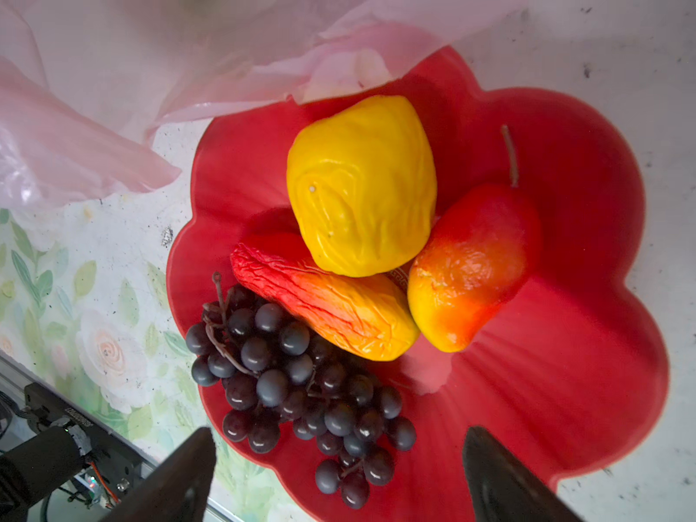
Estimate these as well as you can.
Input: To close up the space between the gripper and the red-orange stemmed fruit @ (472,266), which way should the gripper move sideways?
Output: right
Input: In the camera image, is the yellow lumpy fruit @ (359,185) up or down from the wrinkled red-orange fruit @ (322,311)?
Output: up
Input: Is the red plate @ (563,361) currently left of the gripper? Answer yes or no.
Output: No
Input: Which vertical direction in the image leads the gripper away from the red-orange stemmed fruit @ (472,266)?
Output: down
Input: On the screen, which way vertically is the red plate @ (563,361) from the red-orange stemmed fruit @ (472,266)? Up or down?
Output: down
Input: Which way, left or right, should the red plate @ (563,361) be dragged across the image to reach the wrinkled red-orange fruit @ (322,311)?
Output: left
Input: Given that the yellow lumpy fruit @ (359,185) won't move, must the red plate @ (563,361) go left or right to reach it?
Output: left
